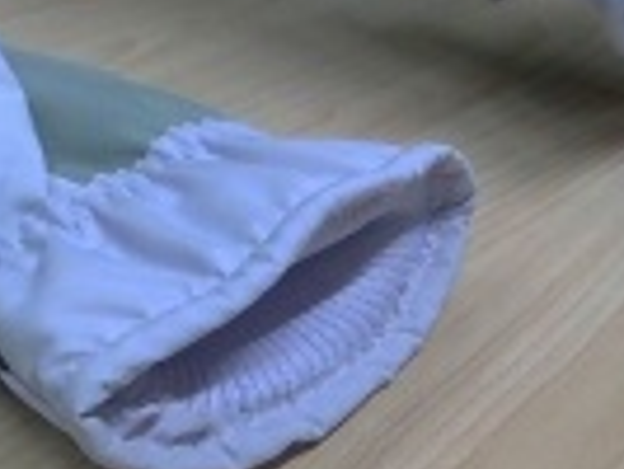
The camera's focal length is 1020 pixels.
Along the viewing direction, how far away is point <330, 175>?
=> 8.1 inches
Which is further into the scene, point <443, 349> or point <260, 264>?
=> Point <443, 349>
What distance is point <565, 199> from the camera at?
=> 11.6 inches
Let me check the distance from point <443, 349> to point <260, 264>.
=> 2.4 inches
how far apart point <330, 175> and point <504, 438>
=> 2.5 inches
